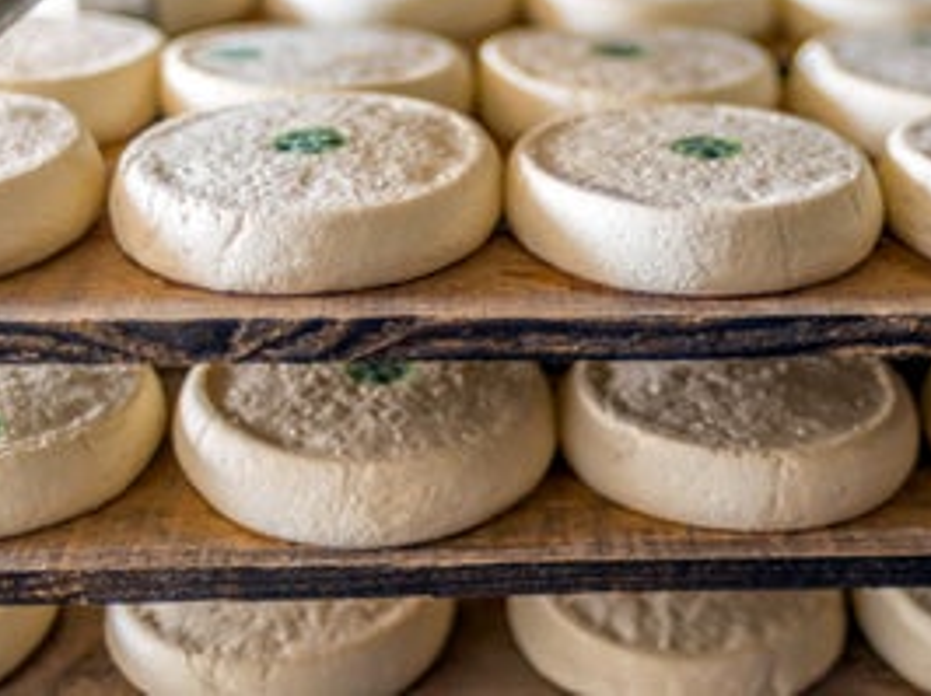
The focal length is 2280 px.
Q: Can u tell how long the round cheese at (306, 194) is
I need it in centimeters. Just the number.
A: 14
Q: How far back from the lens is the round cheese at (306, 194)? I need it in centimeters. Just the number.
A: 78
